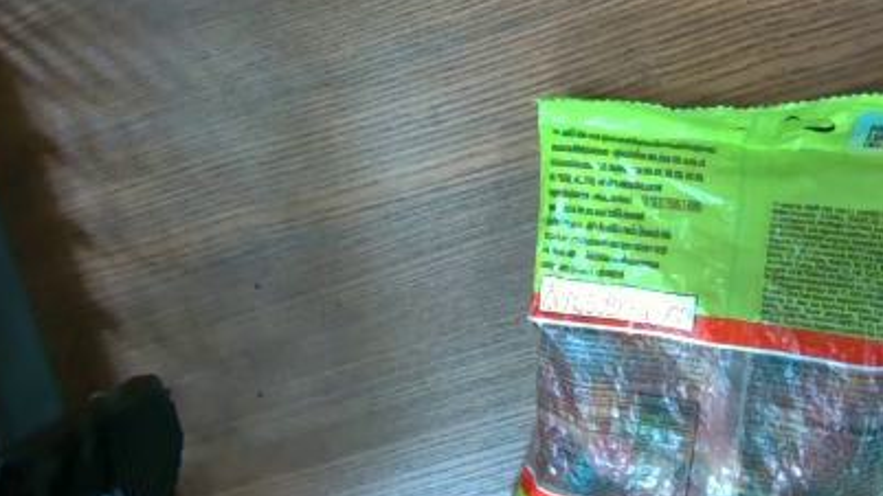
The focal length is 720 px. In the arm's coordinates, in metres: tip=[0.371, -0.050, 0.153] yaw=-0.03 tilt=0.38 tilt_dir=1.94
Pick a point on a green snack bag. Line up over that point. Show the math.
Green snack bag: at (758, 227)
Going straight down, the gripper lands at: (601, 225)
Error right in the image ≈ 0.049 m
Error up in the image ≈ 0.001 m
Image right, in the arm's axes = (cos(yaw), sin(yaw)) = (cos(-0.03), sin(-0.03)) = (1.000, -0.030)
Image up, in the arm's axes = (-sin(yaw), cos(yaw)) = (0.030, 1.000)
Move = error right × image right + error up × image up = 0.049 × (1.000, -0.030) + 0.001 × (0.030, 1.000) = (0.049, 0.000) m
New position = tip + move = (0.371, -0.050) + (0.049, 0.000) = (0.420, -0.050) m
Length of the move = √(0.049² + 0.000²) = 0.049 m
Lined up before the move (within 0.02 m)? 0.049 ≥ 0.02, so no
